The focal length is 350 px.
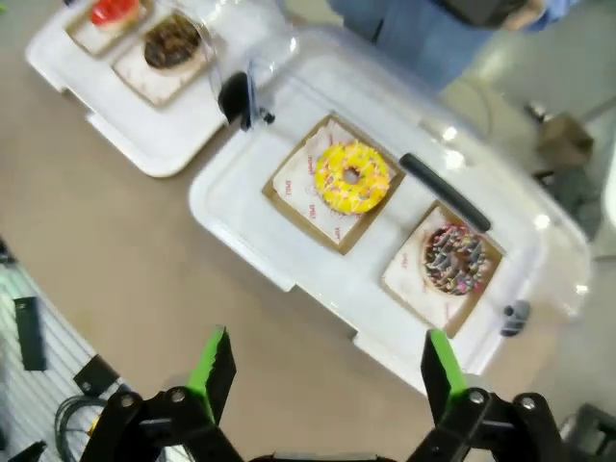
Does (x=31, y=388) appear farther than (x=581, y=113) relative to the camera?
No

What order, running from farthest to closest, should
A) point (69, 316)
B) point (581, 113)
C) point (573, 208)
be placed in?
point (581, 113), point (573, 208), point (69, 316)

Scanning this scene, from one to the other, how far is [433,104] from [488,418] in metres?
0.477

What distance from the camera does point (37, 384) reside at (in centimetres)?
51.1

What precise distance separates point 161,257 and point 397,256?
308 millimetres

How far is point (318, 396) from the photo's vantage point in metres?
0.423

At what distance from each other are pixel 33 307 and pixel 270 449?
0.527 m

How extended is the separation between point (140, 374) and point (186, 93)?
39.7 centimetres

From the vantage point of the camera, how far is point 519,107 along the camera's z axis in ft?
4.711

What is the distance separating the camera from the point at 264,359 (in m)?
0.424

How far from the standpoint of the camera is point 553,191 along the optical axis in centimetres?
112.8

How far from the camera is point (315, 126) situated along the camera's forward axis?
434 millimetres

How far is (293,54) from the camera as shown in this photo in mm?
459

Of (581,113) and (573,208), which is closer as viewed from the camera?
(573,208)

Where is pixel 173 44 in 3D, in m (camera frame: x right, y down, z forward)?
(-0.201, -0.290, 0.437)

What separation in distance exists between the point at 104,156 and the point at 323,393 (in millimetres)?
453

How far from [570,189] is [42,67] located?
1.699 m

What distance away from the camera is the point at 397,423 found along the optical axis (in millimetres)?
424

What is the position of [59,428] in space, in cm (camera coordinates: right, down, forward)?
(-48.1, 36.6, 47.5)

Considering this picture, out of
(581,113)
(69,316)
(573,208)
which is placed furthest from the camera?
(581,113)

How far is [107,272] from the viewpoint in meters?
0.421

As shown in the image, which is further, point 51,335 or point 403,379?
point 51,335

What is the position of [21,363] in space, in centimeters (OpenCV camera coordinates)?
(-59.6, 25.8, 51.2)
